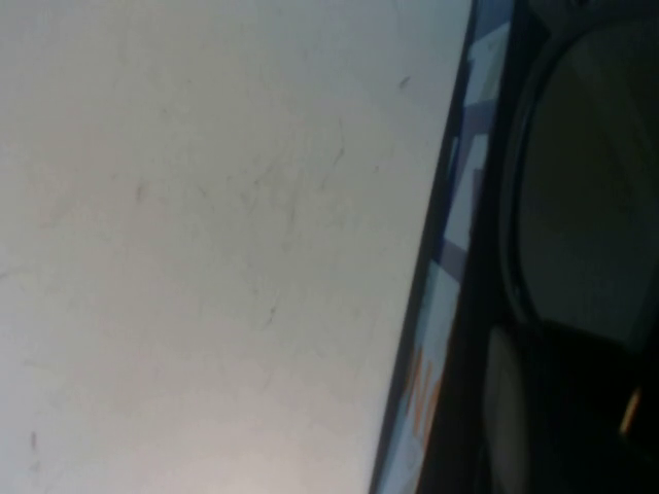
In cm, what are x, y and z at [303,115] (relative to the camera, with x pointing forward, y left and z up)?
(17.6, 0.7, 4.1)

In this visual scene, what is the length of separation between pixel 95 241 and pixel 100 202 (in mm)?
11

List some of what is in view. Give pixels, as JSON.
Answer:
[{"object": "case", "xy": [453, 279]}, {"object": "glasses", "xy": [577, 185]}]

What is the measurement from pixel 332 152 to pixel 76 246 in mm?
76

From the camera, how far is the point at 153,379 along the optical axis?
7.09 inches

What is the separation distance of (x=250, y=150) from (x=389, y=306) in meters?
0.059

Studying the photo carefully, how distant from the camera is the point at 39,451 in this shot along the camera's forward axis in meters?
0.180

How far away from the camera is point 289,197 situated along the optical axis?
177mm

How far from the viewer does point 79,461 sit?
182 millimetres

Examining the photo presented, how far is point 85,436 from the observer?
0.181m

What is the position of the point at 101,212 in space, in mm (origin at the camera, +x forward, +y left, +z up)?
(174, 62, 13)

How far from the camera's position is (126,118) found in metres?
0.173

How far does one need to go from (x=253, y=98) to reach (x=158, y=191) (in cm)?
3.7

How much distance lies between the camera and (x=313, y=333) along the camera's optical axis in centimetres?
18.1

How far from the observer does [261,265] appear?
179 millimetres
